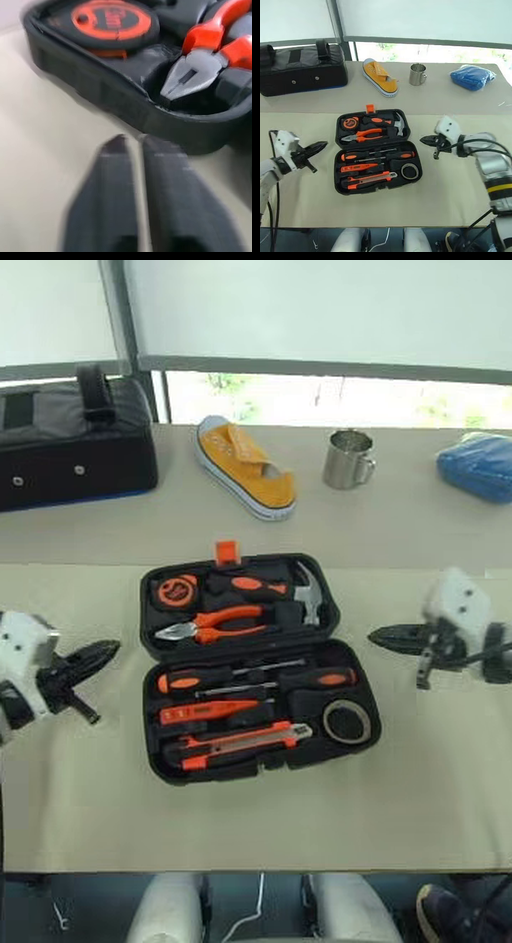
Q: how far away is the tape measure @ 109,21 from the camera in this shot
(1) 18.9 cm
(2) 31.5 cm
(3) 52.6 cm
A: 1
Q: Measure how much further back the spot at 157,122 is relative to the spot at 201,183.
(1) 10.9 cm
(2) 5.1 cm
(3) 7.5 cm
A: 3
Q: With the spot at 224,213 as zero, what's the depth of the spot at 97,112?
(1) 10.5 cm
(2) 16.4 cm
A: 1
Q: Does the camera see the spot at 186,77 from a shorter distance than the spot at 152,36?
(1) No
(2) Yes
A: 2
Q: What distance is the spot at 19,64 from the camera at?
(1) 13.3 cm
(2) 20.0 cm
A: 2
